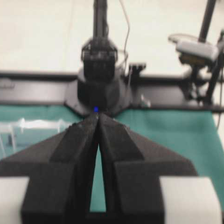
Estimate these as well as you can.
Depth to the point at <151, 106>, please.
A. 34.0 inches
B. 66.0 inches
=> A.
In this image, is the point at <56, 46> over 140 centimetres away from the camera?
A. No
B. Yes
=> B.
